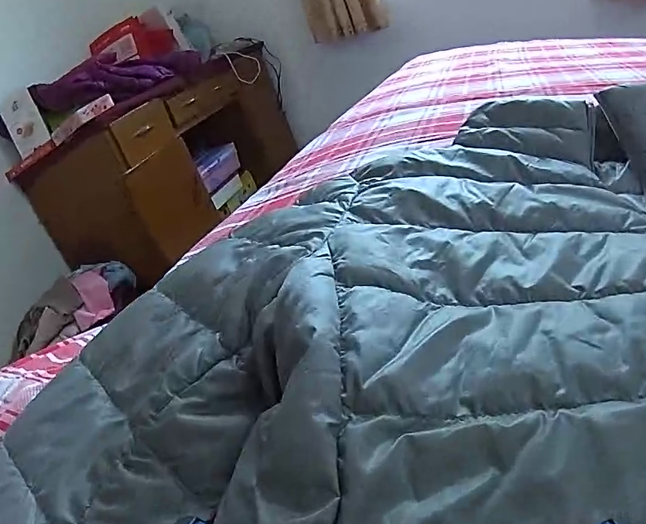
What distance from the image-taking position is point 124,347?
25.3 centimetres

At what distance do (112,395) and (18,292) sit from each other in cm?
168.0

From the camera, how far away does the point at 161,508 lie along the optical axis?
0.549 feet

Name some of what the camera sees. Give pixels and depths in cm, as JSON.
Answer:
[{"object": "red plaid bed", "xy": [551, 69], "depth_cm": 73.0}, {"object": "wooden desk", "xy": [148, 161], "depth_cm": 152.1}, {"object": "grey quilted puffer jacket", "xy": [551, 356], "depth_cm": 14.8}]

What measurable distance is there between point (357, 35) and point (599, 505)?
7.420ft

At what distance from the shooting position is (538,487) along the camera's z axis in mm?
110

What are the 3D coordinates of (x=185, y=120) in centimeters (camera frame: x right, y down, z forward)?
(-52.7, -55.8, 171.2)

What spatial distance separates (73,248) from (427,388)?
73.18 inches

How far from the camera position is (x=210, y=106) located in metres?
1.848

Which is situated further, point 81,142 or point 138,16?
point 138,16

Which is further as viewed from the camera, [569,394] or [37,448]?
[37,448]

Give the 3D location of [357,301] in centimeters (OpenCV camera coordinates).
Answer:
(1.4, 1.7, 19.7)

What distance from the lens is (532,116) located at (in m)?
0.348

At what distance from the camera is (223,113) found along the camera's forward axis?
2038 millimetres

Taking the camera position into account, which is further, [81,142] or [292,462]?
[81,142]

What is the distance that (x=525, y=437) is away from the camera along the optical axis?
0.406 feet

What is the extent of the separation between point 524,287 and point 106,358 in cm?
22.6

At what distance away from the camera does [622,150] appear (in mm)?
308
